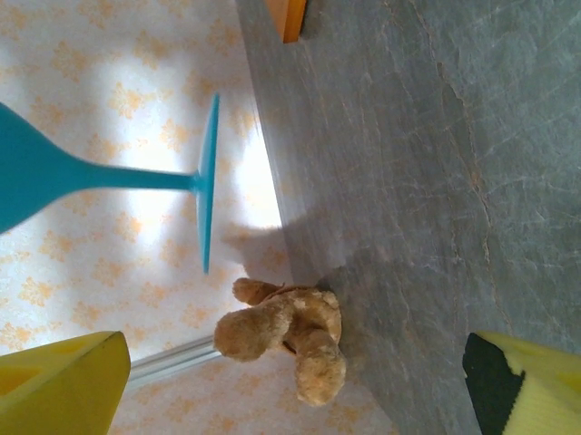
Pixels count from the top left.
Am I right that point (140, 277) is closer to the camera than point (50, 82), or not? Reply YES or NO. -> NO
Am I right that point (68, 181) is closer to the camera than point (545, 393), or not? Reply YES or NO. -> NO
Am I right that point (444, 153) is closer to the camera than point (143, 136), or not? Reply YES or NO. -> YES
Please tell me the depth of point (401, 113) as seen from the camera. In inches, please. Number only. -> 9.7
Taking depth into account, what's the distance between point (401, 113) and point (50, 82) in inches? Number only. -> 22.6
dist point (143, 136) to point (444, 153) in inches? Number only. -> 21.3
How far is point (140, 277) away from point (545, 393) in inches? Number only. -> 27.8
